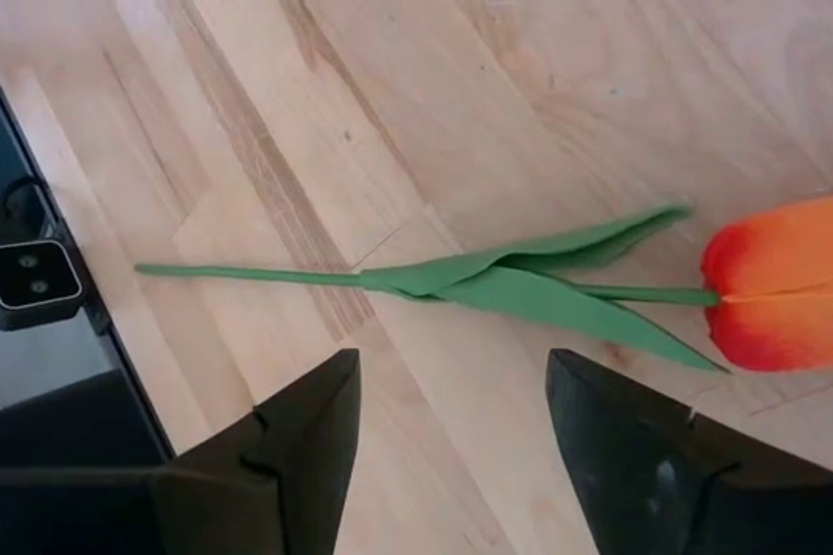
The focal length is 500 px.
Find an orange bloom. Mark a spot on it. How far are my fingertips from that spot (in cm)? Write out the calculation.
Where the fingertips would meet: at (452, 369), depth ~ 10.9 cm
Orange bloom: at (799, 265), depth ~ 10.7 cm
Ahead = object depth - fingertip depth = 10.7 - 10.9 = -0.2 cm
Right of the fingertips ~ 7.5 cm
Down from the fingertips ~ -2.2 cm
Total distance = sqrt(ahead**2 + right**2 + down**2) = sqrt((-0.2)**2 + 7.5**2 + (-2.2)**2) = 7.8 cm
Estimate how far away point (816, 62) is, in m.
0.121
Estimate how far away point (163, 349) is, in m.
0.290
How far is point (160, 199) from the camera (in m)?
0.270
